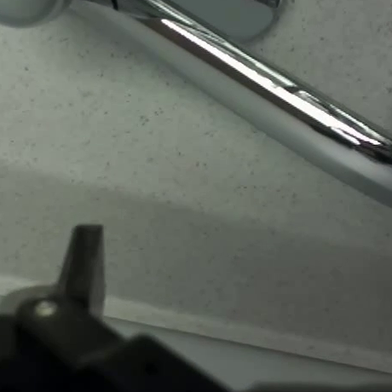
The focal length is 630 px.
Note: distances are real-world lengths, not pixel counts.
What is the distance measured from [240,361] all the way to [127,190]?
0.127m

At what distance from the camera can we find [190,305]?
1.084 feet

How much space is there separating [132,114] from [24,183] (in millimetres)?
76

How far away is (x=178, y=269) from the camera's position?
350 mm

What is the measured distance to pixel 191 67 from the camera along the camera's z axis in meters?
0.252

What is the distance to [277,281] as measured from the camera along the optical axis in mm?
374

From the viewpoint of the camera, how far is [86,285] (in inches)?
4.98

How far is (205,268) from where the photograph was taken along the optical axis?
0.361 meters

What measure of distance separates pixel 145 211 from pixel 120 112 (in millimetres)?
65

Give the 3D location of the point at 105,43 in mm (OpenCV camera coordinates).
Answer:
(-50, -84, 338)

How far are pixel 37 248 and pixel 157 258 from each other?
6.7 centimetres

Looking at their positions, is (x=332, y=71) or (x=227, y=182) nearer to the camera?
(x=332, y=71)

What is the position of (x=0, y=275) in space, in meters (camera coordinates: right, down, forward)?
(-0.095, 0.039, 0.300)

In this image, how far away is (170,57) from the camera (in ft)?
0.837

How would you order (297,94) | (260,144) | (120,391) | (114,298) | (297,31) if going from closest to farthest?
(120,391), (297,94), (114,298), (297,31), (260,144)

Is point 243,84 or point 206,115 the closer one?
point 243,84

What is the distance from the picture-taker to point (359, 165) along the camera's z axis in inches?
9.23

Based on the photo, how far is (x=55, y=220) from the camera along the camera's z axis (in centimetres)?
34.8

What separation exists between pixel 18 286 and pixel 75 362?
21.7 cm

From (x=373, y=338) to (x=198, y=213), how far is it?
126 mm

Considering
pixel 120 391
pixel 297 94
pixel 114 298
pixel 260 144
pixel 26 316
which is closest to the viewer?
pixel 120 391

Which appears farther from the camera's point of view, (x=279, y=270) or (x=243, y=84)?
(x=279, y=270)

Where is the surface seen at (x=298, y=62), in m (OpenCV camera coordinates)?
(0.057, -0.075, 0.354)
